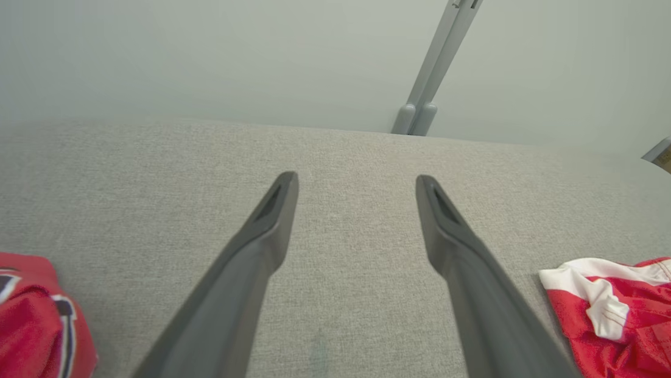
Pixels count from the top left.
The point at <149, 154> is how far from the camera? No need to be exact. ~11 in
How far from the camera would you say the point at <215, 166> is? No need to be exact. ~11 in
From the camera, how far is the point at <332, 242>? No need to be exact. ~9 in
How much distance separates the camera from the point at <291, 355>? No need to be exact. ~7 in
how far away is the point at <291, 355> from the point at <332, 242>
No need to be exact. ~3 in
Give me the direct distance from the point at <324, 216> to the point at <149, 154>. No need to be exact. ~7 in
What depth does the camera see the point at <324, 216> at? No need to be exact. ~10 in
